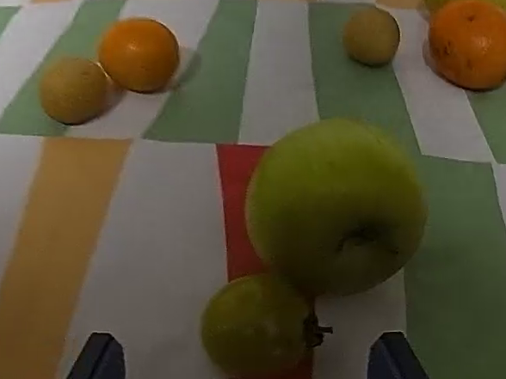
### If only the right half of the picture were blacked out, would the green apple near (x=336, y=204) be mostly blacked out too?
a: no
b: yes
b

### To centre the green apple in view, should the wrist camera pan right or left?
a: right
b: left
a

